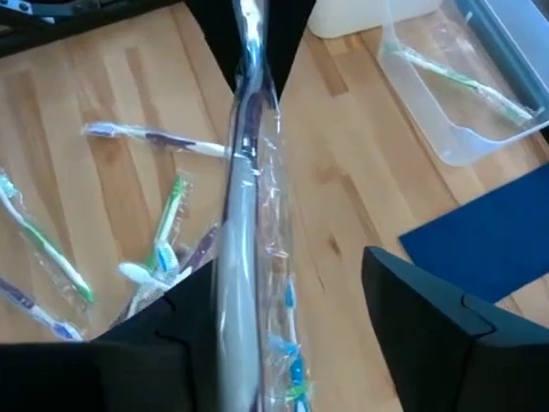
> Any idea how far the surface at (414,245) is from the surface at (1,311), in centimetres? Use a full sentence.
The direct distance between the surface at (414,245) and the surface at (1,311) works out to 42.4 cm.
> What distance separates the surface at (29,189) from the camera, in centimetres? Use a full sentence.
Measured from the camera, the surface at (29,189) is 40.6 cm away.
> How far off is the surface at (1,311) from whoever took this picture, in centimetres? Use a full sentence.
The estimated depth of the surface at (1,311) from the camera is 36.9 cm.
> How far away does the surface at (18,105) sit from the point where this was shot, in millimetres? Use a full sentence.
The surface at (18,105) appears at a camera distance of 436 mm.
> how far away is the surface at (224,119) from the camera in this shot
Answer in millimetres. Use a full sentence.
In camera coordinates, the surface at (224,119) has a depth of 430 mm.
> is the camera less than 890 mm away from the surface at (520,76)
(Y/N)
Y
